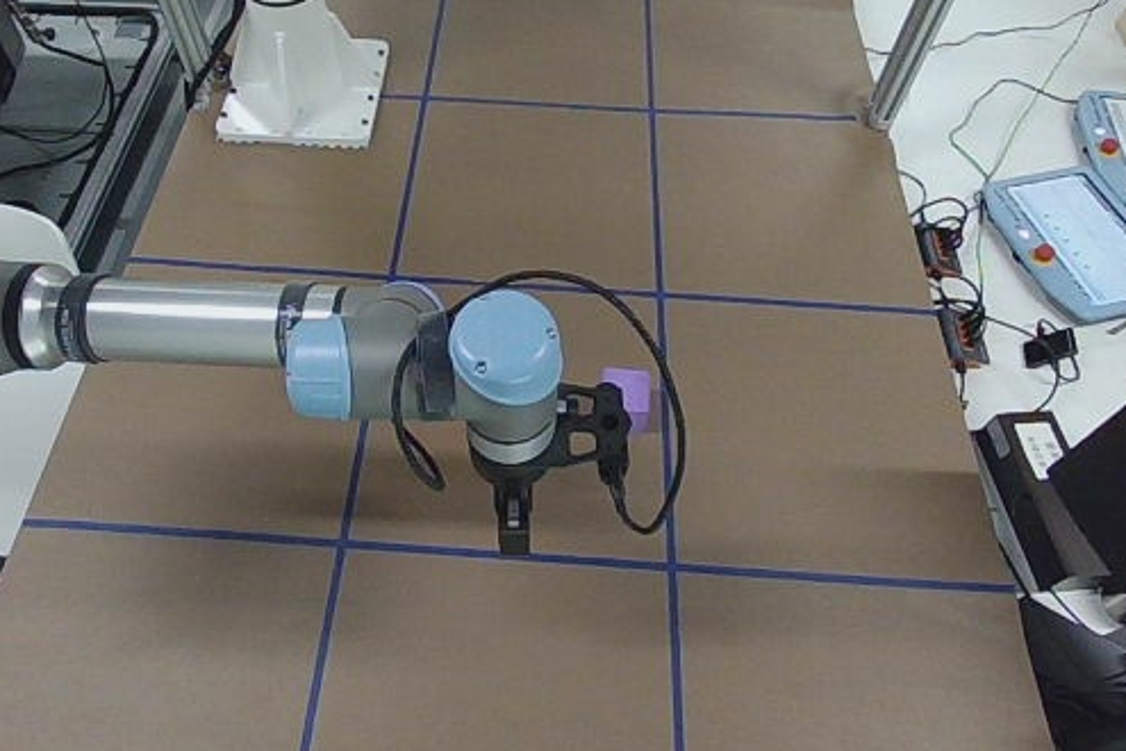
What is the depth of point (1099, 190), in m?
1.449
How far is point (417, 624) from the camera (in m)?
0.966
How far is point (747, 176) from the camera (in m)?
1.371
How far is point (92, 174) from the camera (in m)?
2.327
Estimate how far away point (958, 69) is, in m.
1.689
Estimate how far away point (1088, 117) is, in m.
1.560
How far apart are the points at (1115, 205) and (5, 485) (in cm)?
197.8
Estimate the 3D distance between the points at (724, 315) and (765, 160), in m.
0.332
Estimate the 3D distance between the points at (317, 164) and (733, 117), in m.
0.714
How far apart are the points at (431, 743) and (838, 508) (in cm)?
55.8
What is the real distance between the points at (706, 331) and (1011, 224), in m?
0.626
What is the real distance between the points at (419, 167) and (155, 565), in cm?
71.2
